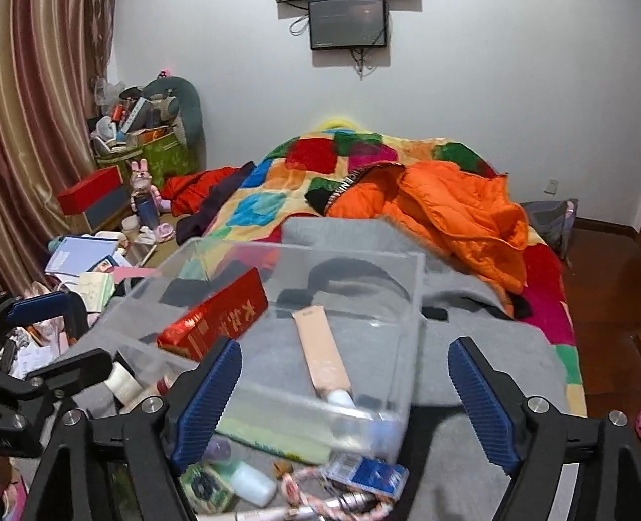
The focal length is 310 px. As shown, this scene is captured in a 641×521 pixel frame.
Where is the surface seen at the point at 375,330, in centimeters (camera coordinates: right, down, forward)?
(5.3, 6.7, 29.1)

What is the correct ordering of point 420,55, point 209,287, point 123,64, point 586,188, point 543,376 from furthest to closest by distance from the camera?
point 123,64
point 586,188
point 420,55
point 209,287
point 543,376

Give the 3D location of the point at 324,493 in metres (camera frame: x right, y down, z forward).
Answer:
(0.000, 0.155, 0.165)

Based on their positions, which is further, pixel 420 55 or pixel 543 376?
pixel 420 55

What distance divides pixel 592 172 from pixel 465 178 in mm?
1529

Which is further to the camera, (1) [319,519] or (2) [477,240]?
(2) [477,240]

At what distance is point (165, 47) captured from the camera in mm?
1474

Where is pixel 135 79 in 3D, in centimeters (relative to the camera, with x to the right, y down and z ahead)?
(-132.7, -126.0, 162.4)

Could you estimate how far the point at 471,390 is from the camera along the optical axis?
0.277 feet

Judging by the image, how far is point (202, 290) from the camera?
35.7 cm

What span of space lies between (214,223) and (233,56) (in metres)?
1.332

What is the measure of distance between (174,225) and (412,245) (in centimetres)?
96.6

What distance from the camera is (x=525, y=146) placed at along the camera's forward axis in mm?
1404

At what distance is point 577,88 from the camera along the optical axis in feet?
3.521

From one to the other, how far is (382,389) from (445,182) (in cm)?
40.0

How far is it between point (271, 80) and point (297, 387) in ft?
5.714

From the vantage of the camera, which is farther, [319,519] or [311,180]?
[311,180]

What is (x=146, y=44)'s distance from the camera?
146.2 cm

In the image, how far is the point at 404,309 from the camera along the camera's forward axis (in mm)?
292

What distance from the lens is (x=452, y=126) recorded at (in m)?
1.475

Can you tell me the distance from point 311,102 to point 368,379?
1.664 m

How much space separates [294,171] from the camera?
82.1cm

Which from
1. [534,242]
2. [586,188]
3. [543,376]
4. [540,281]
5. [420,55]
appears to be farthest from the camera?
[586,188]
